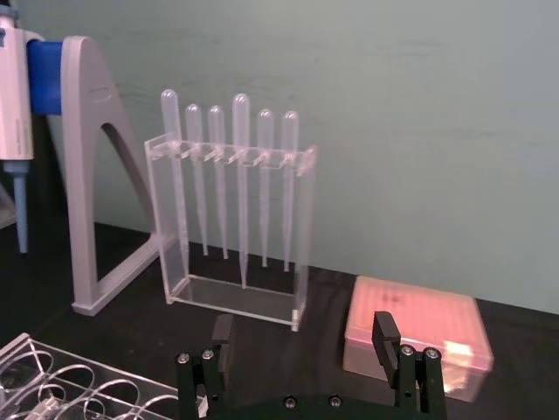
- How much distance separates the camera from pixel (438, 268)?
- 72.8 cm
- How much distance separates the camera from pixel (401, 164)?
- 65.5 cm
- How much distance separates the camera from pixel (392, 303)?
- 33.0 cm
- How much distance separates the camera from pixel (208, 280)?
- 42.2 cm
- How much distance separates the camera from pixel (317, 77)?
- 63.8 cm
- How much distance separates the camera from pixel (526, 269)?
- 67.1 cm
